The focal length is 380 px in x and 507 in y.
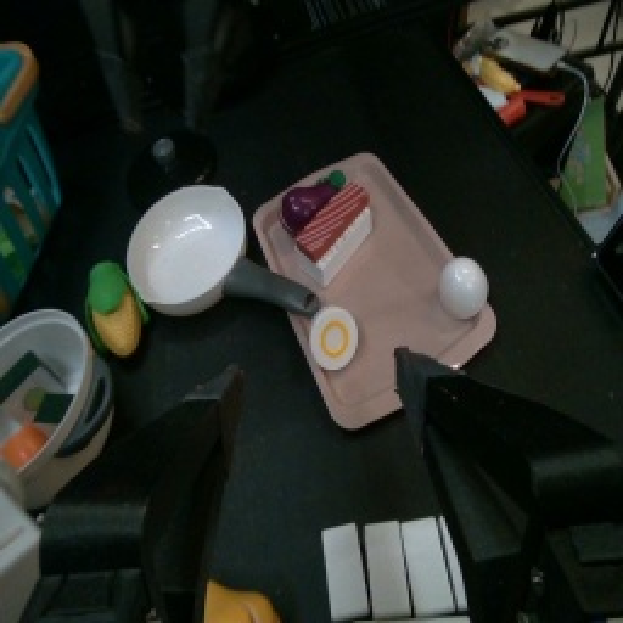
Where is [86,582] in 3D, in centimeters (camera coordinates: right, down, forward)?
(-4.1, 3.6, 6.8)

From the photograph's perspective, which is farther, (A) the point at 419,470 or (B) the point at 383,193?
(B) the point at 383,193

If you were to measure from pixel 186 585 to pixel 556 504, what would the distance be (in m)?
0.088

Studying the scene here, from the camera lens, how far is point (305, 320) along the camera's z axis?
1.051 ft

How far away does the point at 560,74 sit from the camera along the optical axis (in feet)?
2.596

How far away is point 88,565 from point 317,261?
27.9 cm

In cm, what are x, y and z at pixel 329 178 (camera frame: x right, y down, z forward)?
(1.6, -10.1, 37.8)

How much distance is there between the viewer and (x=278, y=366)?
31.8 centimetres

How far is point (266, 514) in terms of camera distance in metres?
0.268

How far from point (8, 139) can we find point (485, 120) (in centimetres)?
49.1

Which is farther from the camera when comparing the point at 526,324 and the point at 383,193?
the point at 383,193

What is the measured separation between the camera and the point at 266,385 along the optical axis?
1.022ft

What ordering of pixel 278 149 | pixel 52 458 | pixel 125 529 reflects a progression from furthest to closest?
pixel 278 149
pixel 52 458
pixel 125 529

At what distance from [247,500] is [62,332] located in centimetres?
18.8

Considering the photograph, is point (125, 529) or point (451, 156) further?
point (451, 156)

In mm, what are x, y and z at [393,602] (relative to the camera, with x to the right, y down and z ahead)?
(44, 118, 207)

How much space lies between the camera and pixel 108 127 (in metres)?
0.525

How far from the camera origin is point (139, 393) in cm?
32.5

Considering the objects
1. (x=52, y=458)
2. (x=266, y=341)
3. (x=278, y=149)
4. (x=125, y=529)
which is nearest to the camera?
(x=125, y=529)

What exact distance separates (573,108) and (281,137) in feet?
2.157

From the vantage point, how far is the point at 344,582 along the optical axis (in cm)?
21.1

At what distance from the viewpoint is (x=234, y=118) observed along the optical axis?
0.490 meters

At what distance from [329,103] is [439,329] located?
27.6 cm
